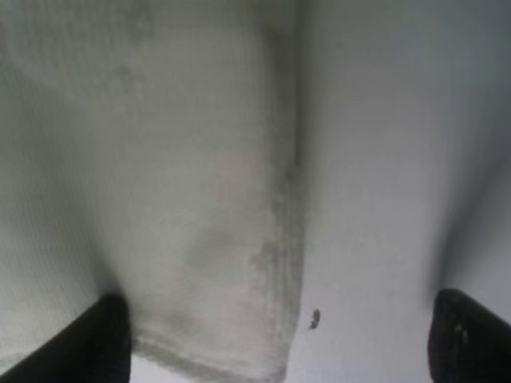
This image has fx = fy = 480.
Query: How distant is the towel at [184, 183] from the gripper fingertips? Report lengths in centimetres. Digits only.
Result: 4.3
